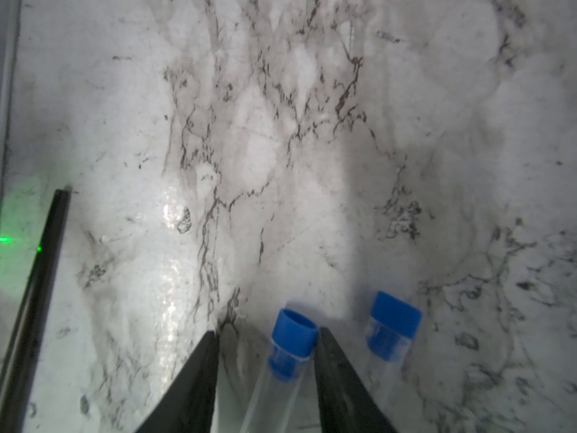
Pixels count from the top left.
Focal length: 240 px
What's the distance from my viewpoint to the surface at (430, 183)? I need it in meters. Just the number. 0.110
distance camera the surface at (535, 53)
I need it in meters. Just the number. 0.118
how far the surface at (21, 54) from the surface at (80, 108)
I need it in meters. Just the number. 0.042
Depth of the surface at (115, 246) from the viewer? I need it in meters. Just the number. 0.098
